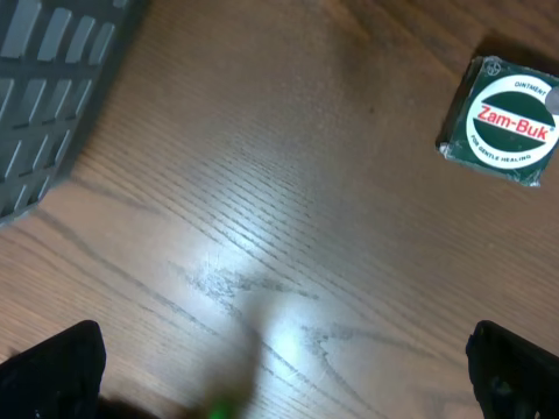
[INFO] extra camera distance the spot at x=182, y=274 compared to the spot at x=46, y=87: 0.121 metres
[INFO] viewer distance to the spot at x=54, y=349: 0.080 metres
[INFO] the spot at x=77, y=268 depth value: 0.331 metres
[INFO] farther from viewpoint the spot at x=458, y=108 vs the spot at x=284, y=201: The spot at x=284, y=201
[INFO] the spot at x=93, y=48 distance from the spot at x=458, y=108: 0.222 metres
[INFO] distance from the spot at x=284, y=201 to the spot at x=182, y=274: 0.108 metres
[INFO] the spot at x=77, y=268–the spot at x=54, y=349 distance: 0.283 metres
